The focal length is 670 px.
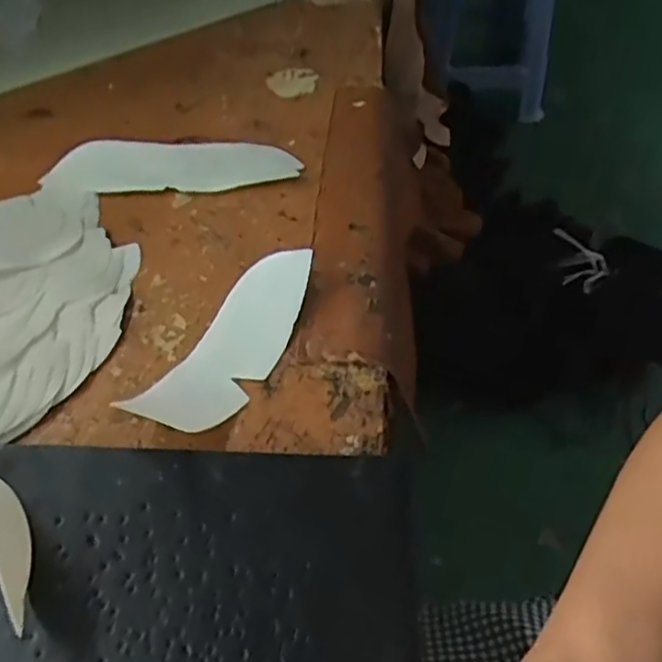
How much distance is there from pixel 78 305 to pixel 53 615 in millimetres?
207

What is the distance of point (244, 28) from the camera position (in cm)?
75.3

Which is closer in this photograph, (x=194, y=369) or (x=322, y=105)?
(x=194, y=369)

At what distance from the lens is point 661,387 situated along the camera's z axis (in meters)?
1.20

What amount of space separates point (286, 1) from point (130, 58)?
19.8 centimetres

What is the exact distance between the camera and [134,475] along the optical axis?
0.38 meters

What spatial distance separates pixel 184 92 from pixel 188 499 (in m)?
0.42

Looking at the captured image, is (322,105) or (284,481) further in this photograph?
(322,105)

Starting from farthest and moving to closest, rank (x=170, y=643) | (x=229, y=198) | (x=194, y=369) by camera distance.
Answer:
(x=229, y=198)
(x=194, y=369)
(x=170, y=643)

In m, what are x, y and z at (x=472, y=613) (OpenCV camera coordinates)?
(0.097, 0.195, 0.463)

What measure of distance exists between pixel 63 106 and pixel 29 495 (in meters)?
0.42

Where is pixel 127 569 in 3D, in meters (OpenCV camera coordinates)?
(-0.105, 0.123, 0.347)

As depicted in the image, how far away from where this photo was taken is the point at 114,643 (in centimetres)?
32.3

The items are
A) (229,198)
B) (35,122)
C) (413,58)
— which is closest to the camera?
(229,198)

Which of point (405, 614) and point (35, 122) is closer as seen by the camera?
point (405, 614)

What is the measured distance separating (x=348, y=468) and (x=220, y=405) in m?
0.10

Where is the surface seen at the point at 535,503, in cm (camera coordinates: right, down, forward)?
(31.5, 26.5, 103.6)

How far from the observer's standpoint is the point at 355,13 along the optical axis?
706 mm

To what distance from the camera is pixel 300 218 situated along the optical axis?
0.54 m

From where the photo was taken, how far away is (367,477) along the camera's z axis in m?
0.37

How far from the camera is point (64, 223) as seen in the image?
1.719ft

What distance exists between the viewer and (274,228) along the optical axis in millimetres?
537

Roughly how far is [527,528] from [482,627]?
0.63m
